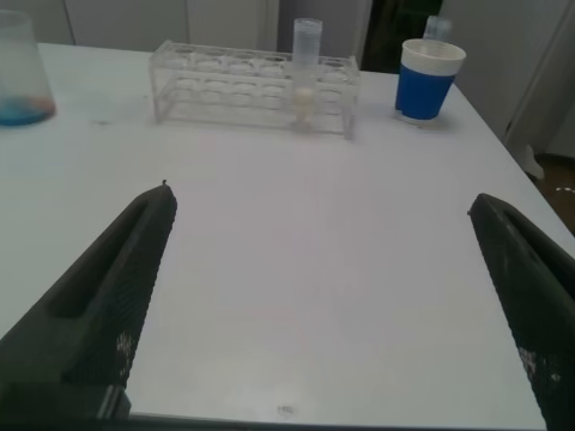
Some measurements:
Compare the depth of the surface at (x=397, y=265) and the surface at (x=474, y=17). Which is farther?
surface at (x=474, y=17)
Looking at this photo, what's the depth of the surface at (x=289, y=341) (mm)? Leave out the unit.
255
how far away is the surface at (x=242, y=210) from the surface at (x=289, y=341)
I need it in mm. Leave out the unit.
140
What's the z-distance of the surface at (x=158, y=396) from the camera (mm)? Leave out the unit.
222
